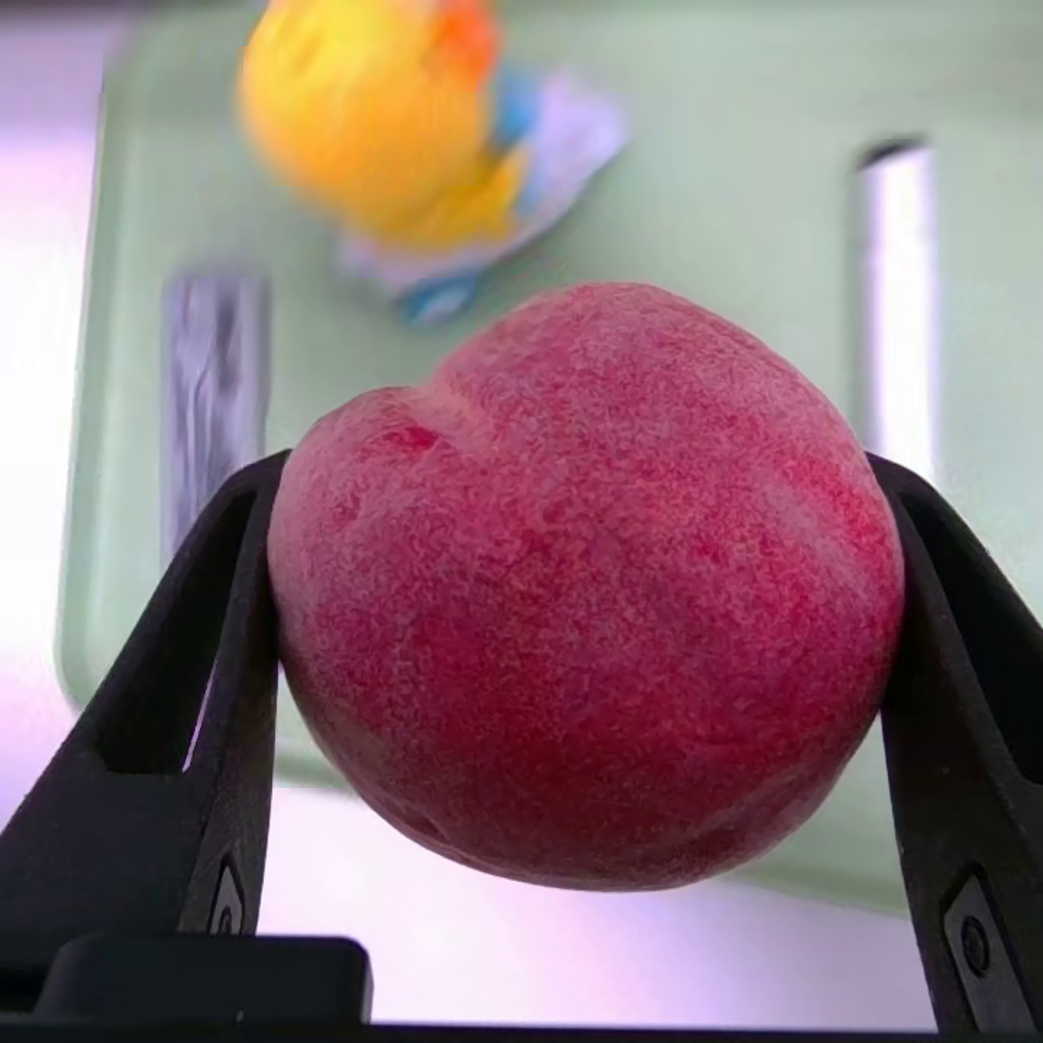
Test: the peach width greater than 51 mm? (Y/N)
Y
